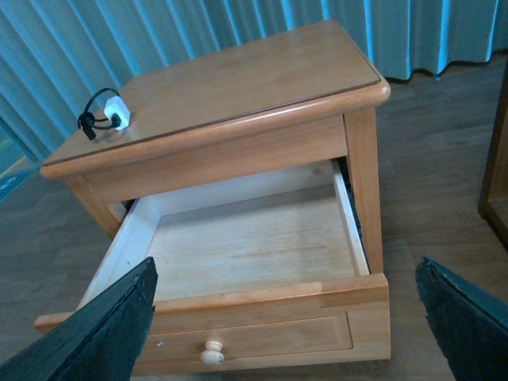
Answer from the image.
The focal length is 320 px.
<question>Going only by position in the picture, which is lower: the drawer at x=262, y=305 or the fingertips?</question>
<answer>In the picture, the drawer at x=262, y=305 appears lower than the fingertips.</answer>
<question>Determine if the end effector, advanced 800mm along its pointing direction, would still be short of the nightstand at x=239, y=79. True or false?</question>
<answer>false</answer>
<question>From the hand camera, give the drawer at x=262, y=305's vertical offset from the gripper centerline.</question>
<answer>Nudge it 163mm down.</answer>
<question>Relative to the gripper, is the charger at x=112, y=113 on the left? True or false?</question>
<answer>true</answer>
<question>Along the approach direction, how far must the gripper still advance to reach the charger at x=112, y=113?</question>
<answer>Still 372mm.</answer>
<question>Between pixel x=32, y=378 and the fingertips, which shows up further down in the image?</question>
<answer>In the image, pixel x=32, y=378 appears further down.</answer>
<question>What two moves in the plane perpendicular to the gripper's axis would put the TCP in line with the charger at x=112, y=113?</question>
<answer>It's 214mm left and 56mm down in the gripper's frame.</answer>
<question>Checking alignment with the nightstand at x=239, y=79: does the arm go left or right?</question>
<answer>Going by the photo, left.</answer>
